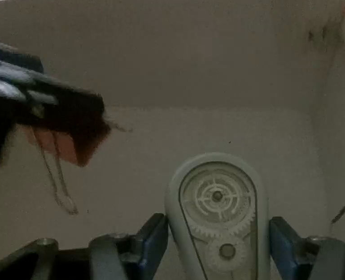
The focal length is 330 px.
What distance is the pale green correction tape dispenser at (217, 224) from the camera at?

~12.0 centimeters

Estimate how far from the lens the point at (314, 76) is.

~21.9 centimeters

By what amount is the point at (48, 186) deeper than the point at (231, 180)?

~9.8 centimeters

